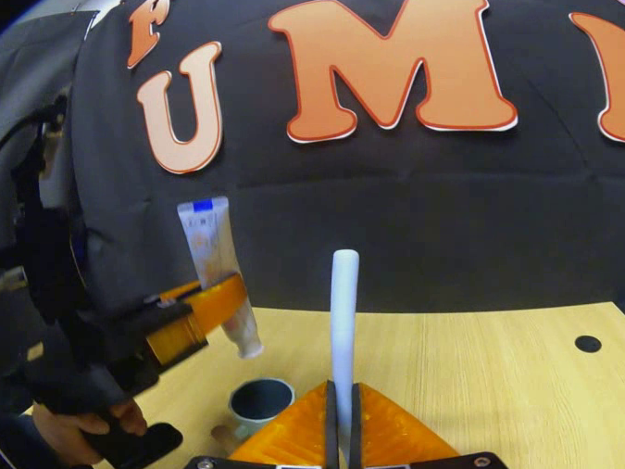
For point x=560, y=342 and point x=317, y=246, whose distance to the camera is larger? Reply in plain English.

Point x=317, y=246 is the more distant one.

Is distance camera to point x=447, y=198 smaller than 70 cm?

yes

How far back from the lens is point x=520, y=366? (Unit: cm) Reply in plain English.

Roughly 30.0 cm.

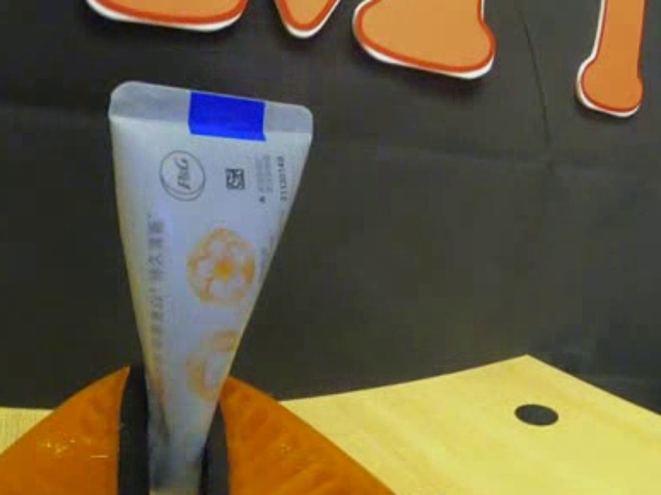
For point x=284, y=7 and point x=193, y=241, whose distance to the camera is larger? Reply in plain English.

Point x=284, y=7 is the more distant one.

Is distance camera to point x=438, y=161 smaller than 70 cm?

yes

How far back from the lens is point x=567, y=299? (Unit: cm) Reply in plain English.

Roughly 74.7 cm.

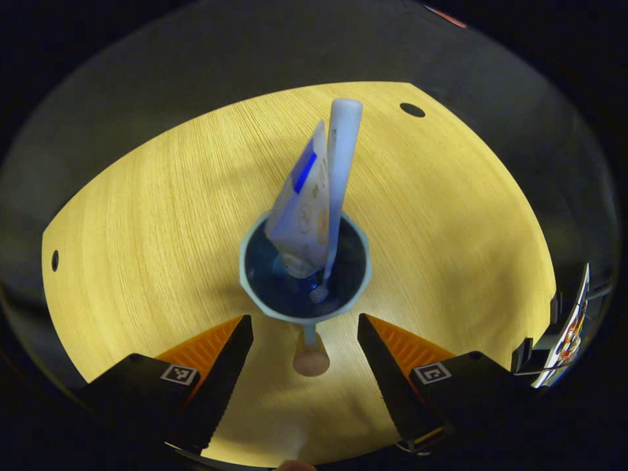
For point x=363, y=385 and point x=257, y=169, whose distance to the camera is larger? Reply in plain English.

Point x=257, y=169 is the more distant one.

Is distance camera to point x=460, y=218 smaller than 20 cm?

no

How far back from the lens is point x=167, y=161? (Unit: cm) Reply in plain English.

Roughly 28.3 cm.

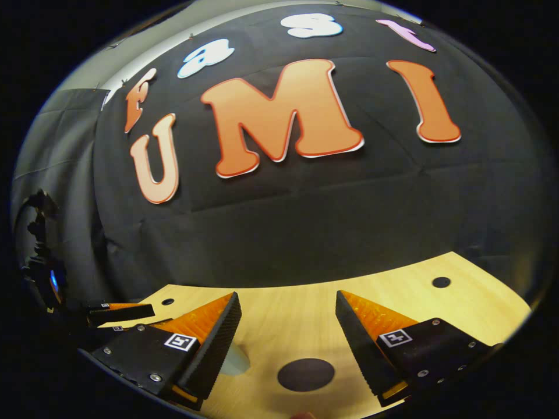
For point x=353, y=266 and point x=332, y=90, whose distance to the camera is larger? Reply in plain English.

Point x=353, y=266 is the more distant one.

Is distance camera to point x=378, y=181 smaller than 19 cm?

no

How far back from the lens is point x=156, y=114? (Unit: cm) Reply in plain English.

Roughly 46.5 cm.

